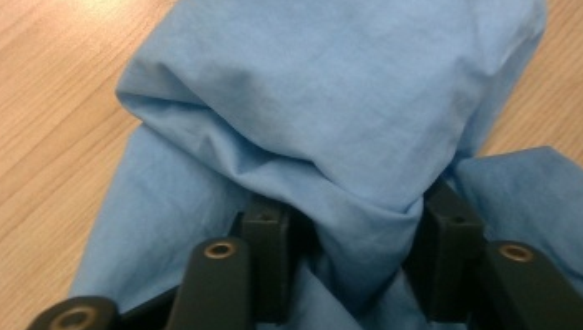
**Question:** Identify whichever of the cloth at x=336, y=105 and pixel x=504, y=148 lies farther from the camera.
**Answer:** pixel x=504, y=148

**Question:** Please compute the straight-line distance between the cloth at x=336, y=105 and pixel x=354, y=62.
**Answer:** 1.1 centimeters

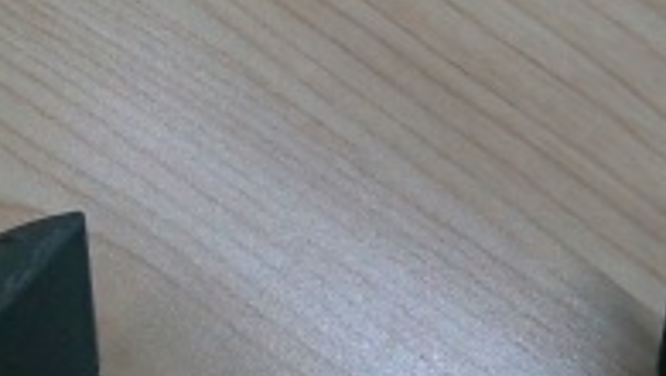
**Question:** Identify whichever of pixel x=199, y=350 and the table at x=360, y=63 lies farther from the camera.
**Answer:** the table at x=360, y=63

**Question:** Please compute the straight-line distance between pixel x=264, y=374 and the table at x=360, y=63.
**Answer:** 5.7 centimeters

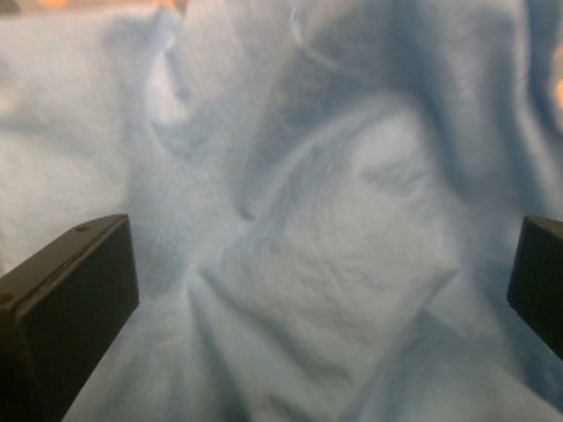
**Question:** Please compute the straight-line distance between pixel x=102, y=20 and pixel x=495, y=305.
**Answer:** 14.2 centimeters

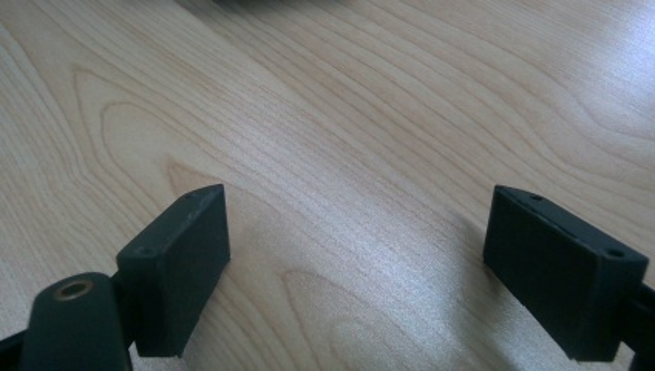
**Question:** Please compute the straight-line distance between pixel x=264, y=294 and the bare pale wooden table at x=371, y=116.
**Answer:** 7.4 centimeters

